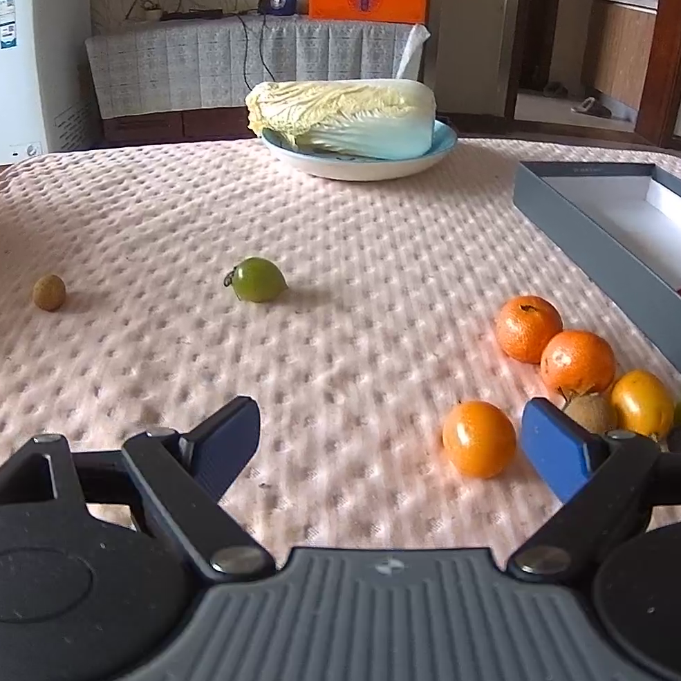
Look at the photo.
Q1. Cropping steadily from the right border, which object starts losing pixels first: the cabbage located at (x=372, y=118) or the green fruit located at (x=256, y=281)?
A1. The cabbage.

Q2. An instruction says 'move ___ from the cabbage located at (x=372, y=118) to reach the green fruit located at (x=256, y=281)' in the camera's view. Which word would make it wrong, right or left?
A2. Right.

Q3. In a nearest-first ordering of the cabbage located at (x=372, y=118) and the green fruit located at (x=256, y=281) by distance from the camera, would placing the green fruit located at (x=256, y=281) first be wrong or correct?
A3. Correct.

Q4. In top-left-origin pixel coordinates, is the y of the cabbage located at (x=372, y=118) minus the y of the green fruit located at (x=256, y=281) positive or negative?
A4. Negative.

